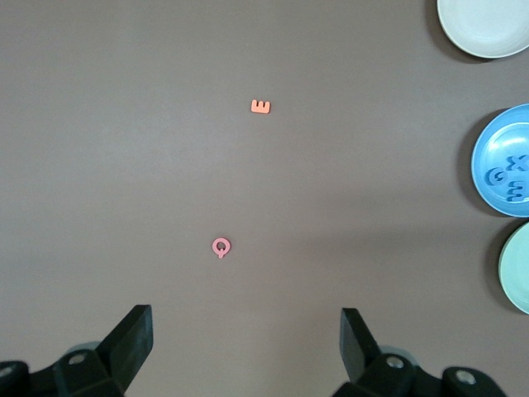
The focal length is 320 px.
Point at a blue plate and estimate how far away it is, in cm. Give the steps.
Location: (500, 156)
Opposite edges: (500, 115), (500, 211)
Span in pixels = 211 − 115 = 96 px
Physical span ≈ 16.9 cm
Depth = focal length × physical span ÷ span in pixels = 320 × 16.9 ÷ 96 = 56.3 cm
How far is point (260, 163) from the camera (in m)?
0.588
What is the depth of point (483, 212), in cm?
59.2
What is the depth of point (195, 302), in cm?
62.3
